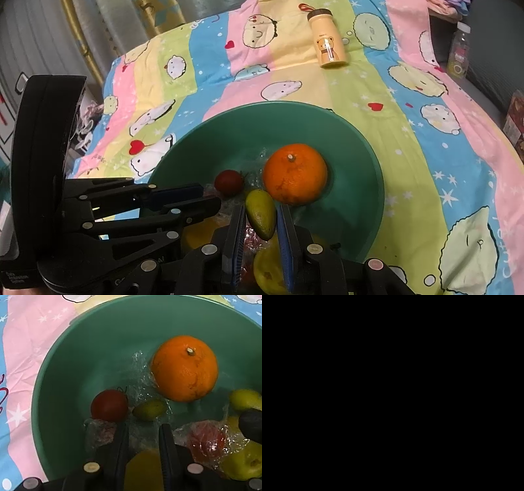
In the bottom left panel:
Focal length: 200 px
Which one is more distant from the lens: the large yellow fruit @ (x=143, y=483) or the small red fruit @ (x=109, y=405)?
The small red fruit.

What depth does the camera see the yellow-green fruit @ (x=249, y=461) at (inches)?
Roughly 4.9 inches.

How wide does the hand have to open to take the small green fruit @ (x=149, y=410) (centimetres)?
Roughly 1.9 centimetres.

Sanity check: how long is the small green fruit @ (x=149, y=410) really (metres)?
Roughly 0.029 metres.

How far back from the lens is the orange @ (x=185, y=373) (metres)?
Roughly 0.168 metres.

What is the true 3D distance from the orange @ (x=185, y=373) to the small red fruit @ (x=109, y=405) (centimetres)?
Roughly 6.9 centimetres.

